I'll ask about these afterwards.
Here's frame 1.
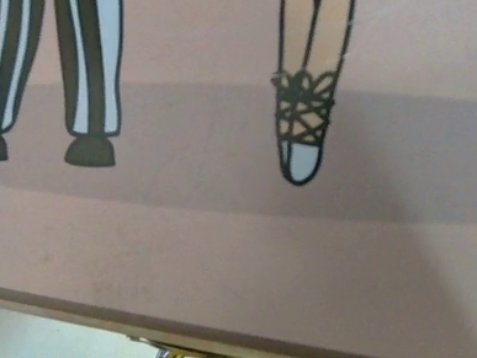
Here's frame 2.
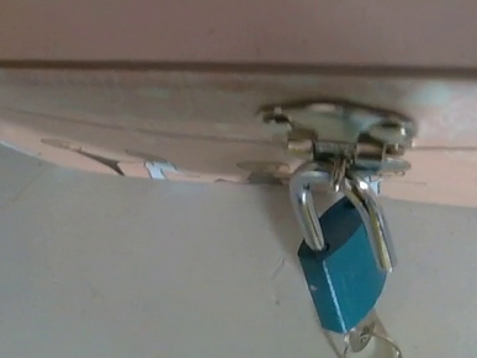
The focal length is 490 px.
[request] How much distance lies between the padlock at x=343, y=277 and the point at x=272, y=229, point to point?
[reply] 4.0 centimeters.
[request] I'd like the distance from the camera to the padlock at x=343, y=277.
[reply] 11.0 centimeters.
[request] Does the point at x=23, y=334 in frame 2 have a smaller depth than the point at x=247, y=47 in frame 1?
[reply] No.
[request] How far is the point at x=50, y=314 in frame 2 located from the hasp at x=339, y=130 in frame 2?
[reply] 13.0 centimeters.
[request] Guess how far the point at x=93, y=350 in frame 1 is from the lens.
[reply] 14.9 centimeters.
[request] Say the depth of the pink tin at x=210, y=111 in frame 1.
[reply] 4.7 centimeters.
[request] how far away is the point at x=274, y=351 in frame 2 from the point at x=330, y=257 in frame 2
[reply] 4.7 centimeters.
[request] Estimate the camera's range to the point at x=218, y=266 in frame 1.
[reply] 4.7 centimeters.
